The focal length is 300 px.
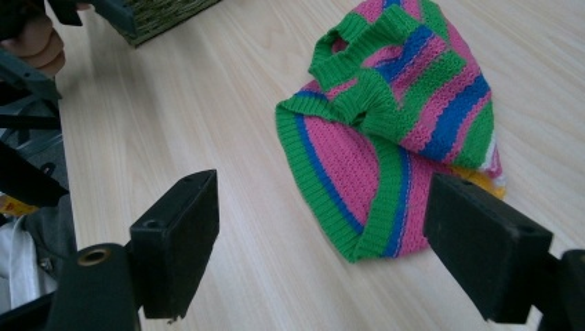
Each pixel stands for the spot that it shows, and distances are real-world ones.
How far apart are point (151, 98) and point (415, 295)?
0.299 metres

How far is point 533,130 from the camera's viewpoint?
0.208 m

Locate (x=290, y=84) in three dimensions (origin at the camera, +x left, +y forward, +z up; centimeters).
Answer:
(0.2, 27.6, 7.4)

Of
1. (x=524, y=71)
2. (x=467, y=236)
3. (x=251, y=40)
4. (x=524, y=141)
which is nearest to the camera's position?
(x=467, y=236)

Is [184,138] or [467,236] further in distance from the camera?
[184,138]

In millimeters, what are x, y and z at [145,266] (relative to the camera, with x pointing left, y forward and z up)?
(32, 66, -22)

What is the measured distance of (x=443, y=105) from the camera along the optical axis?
8.12 inches

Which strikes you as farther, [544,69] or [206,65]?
[206,65]

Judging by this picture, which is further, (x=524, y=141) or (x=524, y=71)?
(x=524, y=71)

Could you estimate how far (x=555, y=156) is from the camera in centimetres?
19.8

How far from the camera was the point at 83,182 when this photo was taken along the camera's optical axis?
11.34 inches

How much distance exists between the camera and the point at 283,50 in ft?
0.968

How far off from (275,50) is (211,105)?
0.083 metres

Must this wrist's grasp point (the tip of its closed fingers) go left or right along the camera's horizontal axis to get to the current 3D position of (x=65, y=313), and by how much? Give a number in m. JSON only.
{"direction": "left", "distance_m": 0.046}

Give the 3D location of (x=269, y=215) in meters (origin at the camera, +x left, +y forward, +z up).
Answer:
(0.017, 0.229, -0.039)

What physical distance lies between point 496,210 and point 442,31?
8.12 inches

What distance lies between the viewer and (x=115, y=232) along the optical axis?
25.6 centimetres

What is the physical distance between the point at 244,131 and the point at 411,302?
18.3 centimetres

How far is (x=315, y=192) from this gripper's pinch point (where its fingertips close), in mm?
114

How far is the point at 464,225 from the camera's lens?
8.0cm

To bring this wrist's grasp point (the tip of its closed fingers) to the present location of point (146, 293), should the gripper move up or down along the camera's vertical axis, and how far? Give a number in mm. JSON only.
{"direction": "down", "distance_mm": 22}

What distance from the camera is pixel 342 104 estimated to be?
9.00 inches

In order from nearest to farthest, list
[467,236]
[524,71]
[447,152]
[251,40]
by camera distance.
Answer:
[467,236] < [447,152] < [524,71] < [251,40]

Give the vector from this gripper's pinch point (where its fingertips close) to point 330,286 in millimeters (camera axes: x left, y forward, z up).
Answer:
(-17, 87, -74)

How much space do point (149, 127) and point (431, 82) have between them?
10.03 inches

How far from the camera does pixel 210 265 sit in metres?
0.225

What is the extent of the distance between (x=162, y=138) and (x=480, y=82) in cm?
26.8
